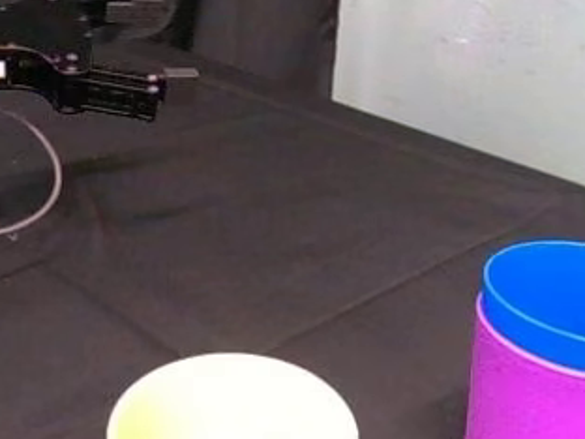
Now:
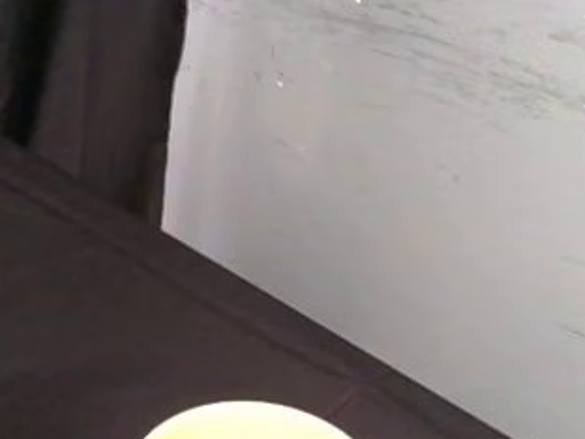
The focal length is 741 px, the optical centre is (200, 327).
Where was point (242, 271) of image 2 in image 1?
hidden
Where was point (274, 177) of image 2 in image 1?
[434, 76]
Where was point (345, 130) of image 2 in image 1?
[511, 12]
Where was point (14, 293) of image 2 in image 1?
[205, 144]
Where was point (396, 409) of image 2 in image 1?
out of view
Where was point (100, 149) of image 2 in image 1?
[260, 58]
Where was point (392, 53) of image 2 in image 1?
out of view
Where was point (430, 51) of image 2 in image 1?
out of view
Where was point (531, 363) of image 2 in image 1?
out of view
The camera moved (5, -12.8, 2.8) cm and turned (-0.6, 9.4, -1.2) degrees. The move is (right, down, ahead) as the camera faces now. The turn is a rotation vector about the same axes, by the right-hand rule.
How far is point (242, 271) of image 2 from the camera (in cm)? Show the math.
In image 1: hidden, so can't triangulate
Depth by eye ≈ 99.7 cm
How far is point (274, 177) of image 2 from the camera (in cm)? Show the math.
In image 1: (434, 76)
Lens distortion: small
Without the rotation = (434, 76) rotated by (0.6, -9.4, 1.2) degrees = (311, 80)
Shift in y = 80 - 177 = -97 px
Pixels from centre = 80 - 327 = -247 px
Depth = (focal length · move down - pixels from centre · move ahead) / shift = (741 · (-12.8) - (-247) · 2.8) / (-97) = (-9484.8 - (-691.6)) / (-97) = -8793.2 / (-97) = 90.7 cm
